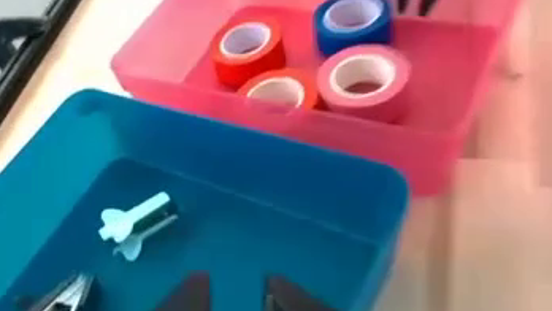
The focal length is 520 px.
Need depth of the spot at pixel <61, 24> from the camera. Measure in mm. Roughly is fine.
561 millimetres
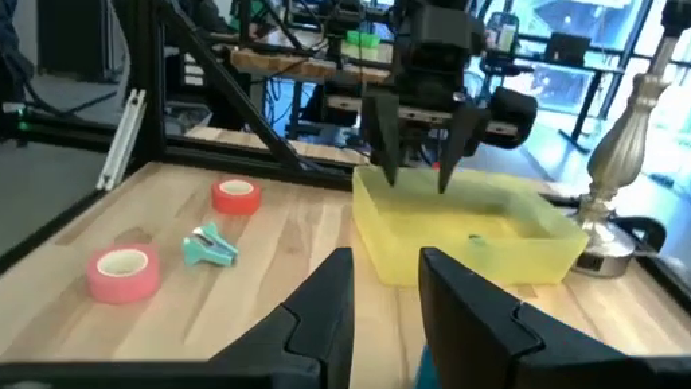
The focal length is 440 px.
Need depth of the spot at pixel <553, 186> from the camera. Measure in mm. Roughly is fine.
807 millimetres
